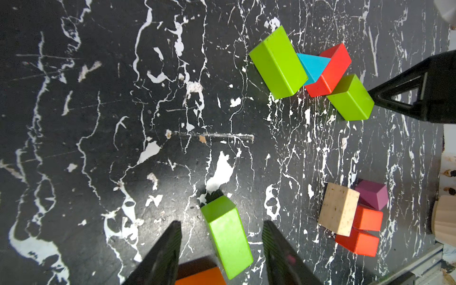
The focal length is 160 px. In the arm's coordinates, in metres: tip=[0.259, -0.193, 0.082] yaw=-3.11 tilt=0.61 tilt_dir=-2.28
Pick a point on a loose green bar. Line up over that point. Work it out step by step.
Loose green bar: pixel (226, 236)
Spot straight below the gripper: (193, 192)
Offset right in the image ≈ 0.023 m
Offset up in the image ≈ -0.033 m
Image right, in the arm's axes = (cos(yaw), sin(yaw)) = (cos(-3.11), sin(-3.11)) = (-1.000, -0.032)
Image up, in the arm's axes = (-sin(yaw), cos(yaw)) = (0.032, -1.000)
Move = offset right × image right + offset up × image up = 0.023 × (-1.000, -0.032) + (-0.033) × (0.032, -1.000) = (-0.024, 0.032) m
Target = tip + move = (0.259, -0.193) + (-0.024, 0.032) = (0.235, -0.161) m
Distance to move = √((-0.024)² + 0.032²) = 0.040 m
Already lined up (within 0.02 m)? 0.040 ≥ 0.02, so no
